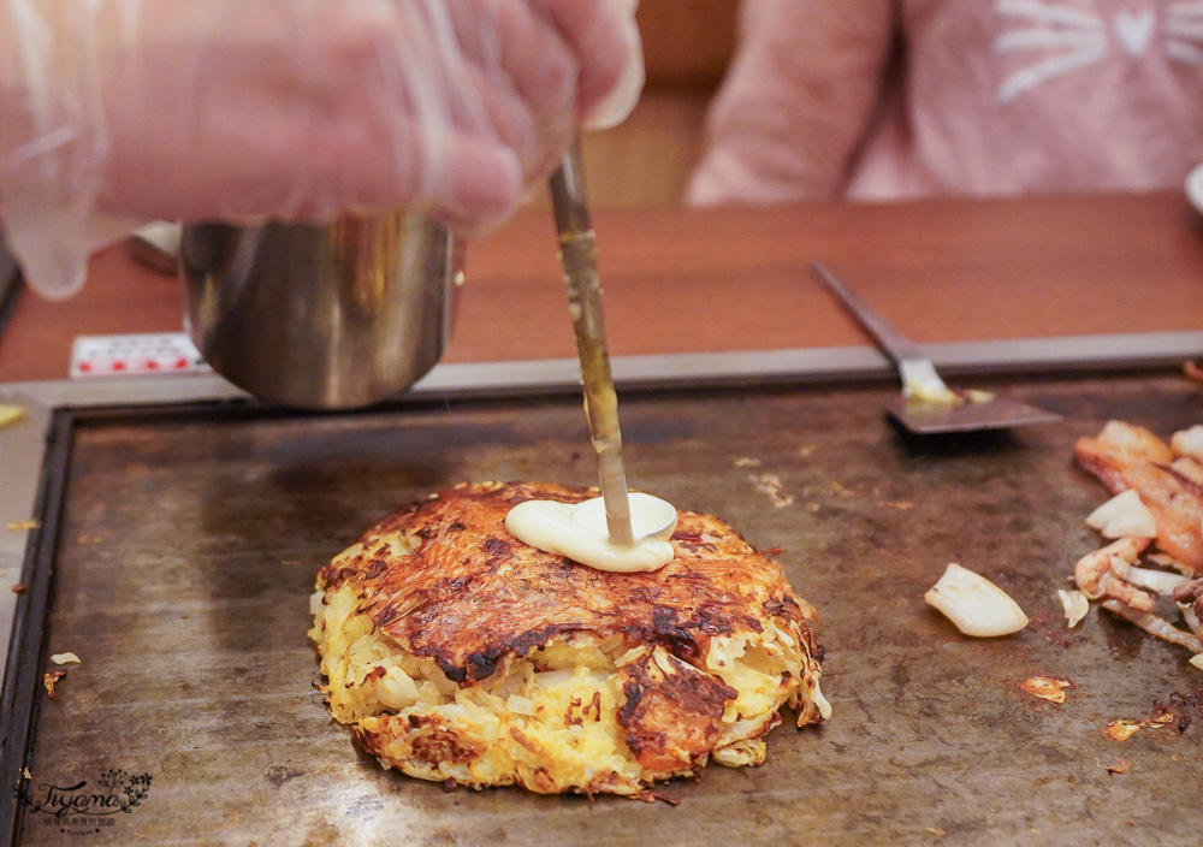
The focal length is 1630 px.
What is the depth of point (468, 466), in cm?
65.8
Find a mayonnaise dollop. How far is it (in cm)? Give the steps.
Pixel: (594, 533)
Edge pixels: (505, 523), (668, 539)
Size in the image = √((668 - 505)² + (539 - 523)²) = 164 px
True size ≈ 5.7 cm
Distance from the camera = focal length × true size / size in the image = 1630 × 5.7 / 164 = 56.7 cm
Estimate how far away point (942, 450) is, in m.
0.67
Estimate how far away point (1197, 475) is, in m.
0.64
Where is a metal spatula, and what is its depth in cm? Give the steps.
Pixel: (928, 385)
Edge pixels: (812, 265), (1005, 428)
Size in the image = √((1005 - 812)² + (428 - 265)²) = 253 px
True size ≈ 10.7 cm
Distance from the camera = focal length × true size / size in the image = 1630 × 10.7 / 253 = 68.9 cm
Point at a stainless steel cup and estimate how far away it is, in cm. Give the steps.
Pixel: (320, 304)
Edge pixels: (185, 307), (450, 302)
Size in the image = √((450 - 185)² + (307 - 302)²) = 265 px
True size ≈ 9.7 cm
Distance from the camera = focal length × true size / size in the image = 1630 × 9.7 / 265 = 59.7 cm
